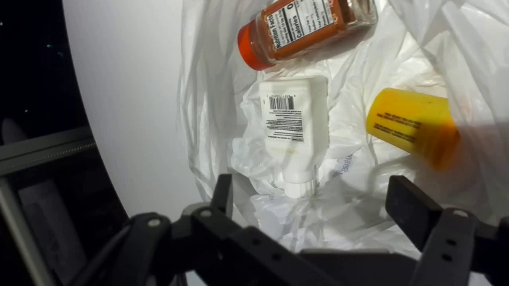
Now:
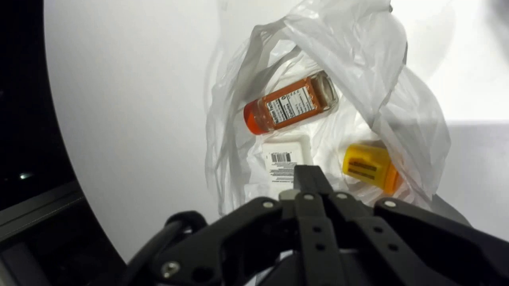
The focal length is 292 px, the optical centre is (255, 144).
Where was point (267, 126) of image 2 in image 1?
[267, 54]
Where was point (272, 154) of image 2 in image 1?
[271, 97]
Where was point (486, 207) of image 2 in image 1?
out of view
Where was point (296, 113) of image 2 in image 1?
[305, 30]
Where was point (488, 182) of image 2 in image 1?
out of view
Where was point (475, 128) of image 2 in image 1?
out of view
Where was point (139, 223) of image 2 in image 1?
[140, 177]
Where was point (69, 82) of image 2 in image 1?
[79, 11]
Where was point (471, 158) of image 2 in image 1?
out of view
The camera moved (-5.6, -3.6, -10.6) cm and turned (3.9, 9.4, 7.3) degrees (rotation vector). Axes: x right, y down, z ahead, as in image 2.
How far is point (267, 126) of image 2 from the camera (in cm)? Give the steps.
In image 1: (267, 54)
Lens distortion: small
Corrected for the turn = (267, 54) rotated by (-3.9, -9.4, -7.3) degrees = (209, 77)
Parallax in x = 209 - 267 = -58 px
Pixels from centre = 209 - 255 = -46 px
Depth = (focal length * move right - pixels from centre * move ahead) / parallax = (292 * (-5.6) - (-46) * (-10.6)) / (-58) = (-1635.2 - 487.6) / (-58) = -2122.8 / (-58) = 36.6 cm
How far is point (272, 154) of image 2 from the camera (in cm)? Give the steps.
In image 1: (271, 97)
Lens distortion: small
Corrected for the turn = (271, 97) rotated by (-3.9, -9.4, -7.3) degrees = (218, 118)
Parallax in x = 218 - 272 = -54 px
Pixels from centre = 218 - 255 = -37 px
Depth = (focal length * move right - pixels from centre * move ahead) / parallax = (292 * (-5.6) - (-37) * (-10.6)) / (-54) = (-1635.2 - 392.2) / (-54) = -2027.4 / (-54) = 37.5 cm
